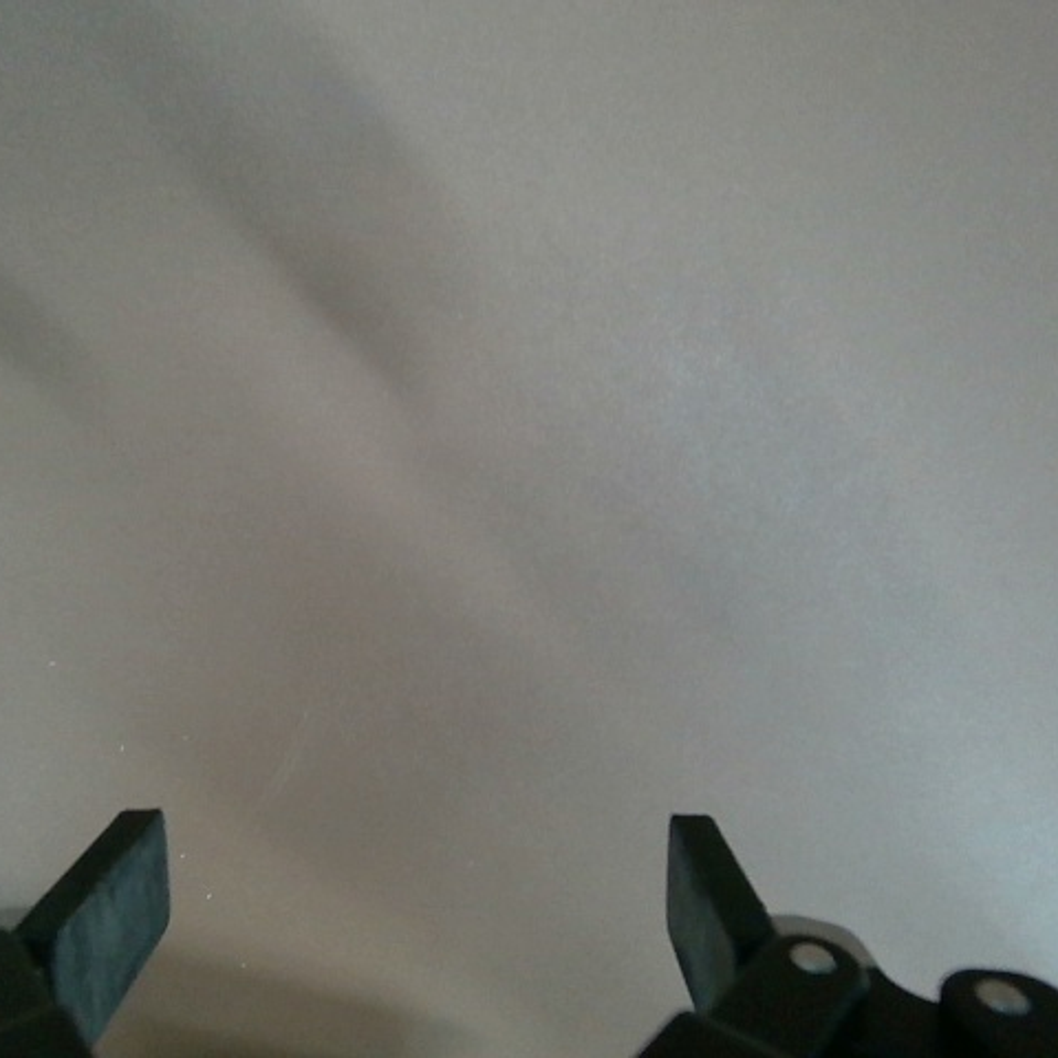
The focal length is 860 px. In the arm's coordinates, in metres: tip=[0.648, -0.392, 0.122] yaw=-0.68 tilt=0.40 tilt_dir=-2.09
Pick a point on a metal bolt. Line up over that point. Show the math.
Metal bolt: pixel (999, 992)
Where the gripper would land: (408, 546)
Error right in the image ≈ 0.067 m
Error up in the image ≈ 0.041 m (measured in the arm's xy plane; from this camera angle, the point appears below the landing spot)
Image right, in the arm's axes = (cos(yaw), sin(yaw)) = (cos(-0.68), sin(-0.68)) = (0.778, -0.629)
Image up, in the arm's axes = (-sin(yaw), cos(yaw)) = (0.629, 0.778)
Move = error right × image right + error up × image up = 0.067 × (0.778, -0.629) + 0.041 × (0.629, 0.778) = (0.078, -0.010) m
Goal = tip + move = (0.648, -0.392) + (0.078, -0.010) = (0.726, -0.402) m
Length of the move = √(0.078² + (-0.010)²) = 0.079 m
Already lined up (within 0.02 m)? 0.079 ≥ 0.02, so no
